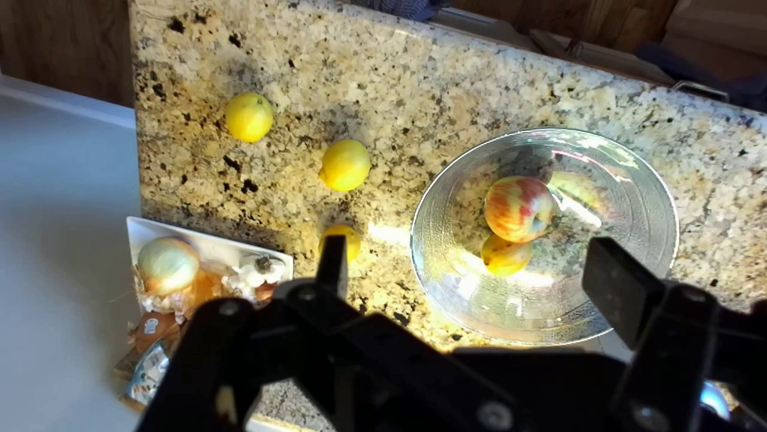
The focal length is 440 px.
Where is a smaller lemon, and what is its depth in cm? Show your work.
Location: (248, 108)
Edges: (249, 92), (249, 141)
Size in pixels = 141 - 92 = 49 px
True size ≈ 6.1 cm
Depth = focal length · true size / size in pixels = 440 · 6.1 / 49 = 54.8 cm
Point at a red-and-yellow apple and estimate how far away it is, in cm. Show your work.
Location: (520, 204)
Edges: (501, 238), (534, 178)
Size in pixels = √((534 - 501)² + (238 - 178)²) = 68 px
True size ≈ 8.0 cm
Depth = focal length · true size / size in pixels = 440 · 8.0 / 68 = 51.8 cm
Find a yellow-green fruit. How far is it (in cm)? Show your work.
Location: (507, 255)
Edges: (481, 251), (527, 262)
Size in pixels = √((527 - 481)² + (262 - 251)²) = 47 px
True size ≈ 6.0 cm
Depth = focal length · true size / size in pixels = 440 · 6.0 / 47 = 56.2 cm
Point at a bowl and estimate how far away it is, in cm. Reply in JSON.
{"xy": [528, 308], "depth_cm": 61.5}
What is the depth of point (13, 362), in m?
0.749
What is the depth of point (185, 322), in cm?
73.5
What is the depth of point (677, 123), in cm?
51.4
